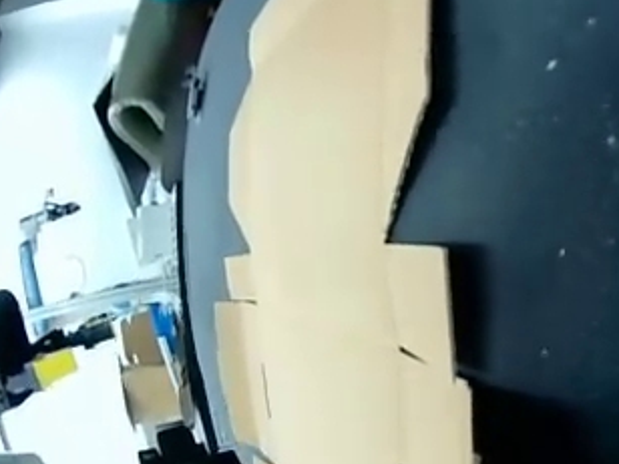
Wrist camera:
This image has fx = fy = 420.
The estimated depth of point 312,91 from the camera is 21.0 centimetres.
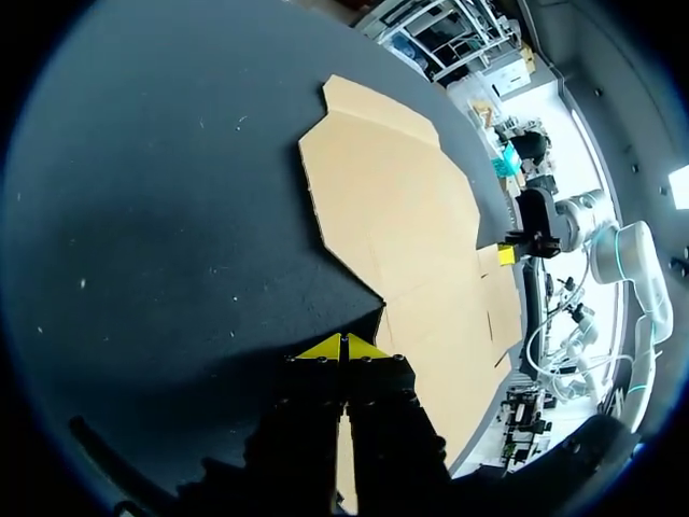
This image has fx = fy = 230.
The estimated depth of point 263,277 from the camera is 9.4 centimetres.
